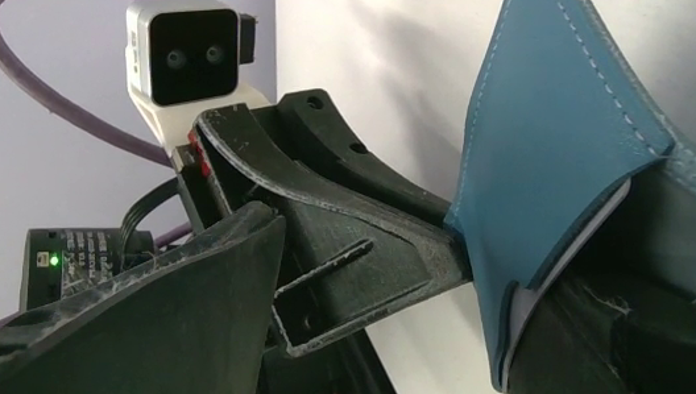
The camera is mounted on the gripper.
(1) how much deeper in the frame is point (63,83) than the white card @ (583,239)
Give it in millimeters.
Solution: 513 millimeters.
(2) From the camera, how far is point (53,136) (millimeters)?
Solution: 623 millimeters.
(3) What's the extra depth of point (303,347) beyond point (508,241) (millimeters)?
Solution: 95 millimeters.
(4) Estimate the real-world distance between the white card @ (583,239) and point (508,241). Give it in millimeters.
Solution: 27 millimeters.
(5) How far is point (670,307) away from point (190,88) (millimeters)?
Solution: 223 millimeters.
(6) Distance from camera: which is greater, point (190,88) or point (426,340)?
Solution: Point (426,340).
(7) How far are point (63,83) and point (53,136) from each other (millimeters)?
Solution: 61 millimeters.
